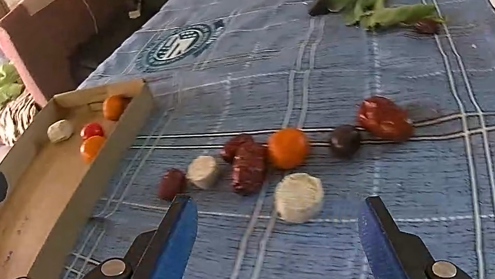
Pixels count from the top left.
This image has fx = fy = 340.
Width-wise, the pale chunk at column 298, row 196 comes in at 3.3 centimeters.
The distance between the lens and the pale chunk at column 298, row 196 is 21.5 centimeters.
